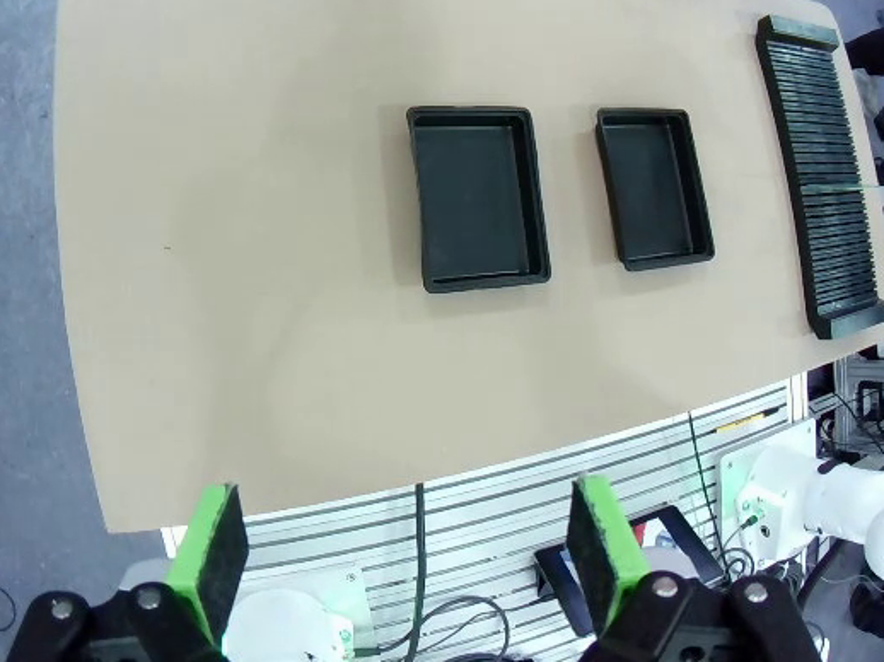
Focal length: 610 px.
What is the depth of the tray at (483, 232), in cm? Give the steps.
Actual span ~ 12.8 cm
Edges: (420, 201), (539, 189)
Span in the image = sqrt((539 - 420)**2 + (201 - 189)**2) = 120 px
Distance = focal length * actual span / span in the image = 610 * 12.8 / 120 = 65.1 cm
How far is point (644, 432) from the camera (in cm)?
83.6
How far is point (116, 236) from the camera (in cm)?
55.7
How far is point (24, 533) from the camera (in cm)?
127.8
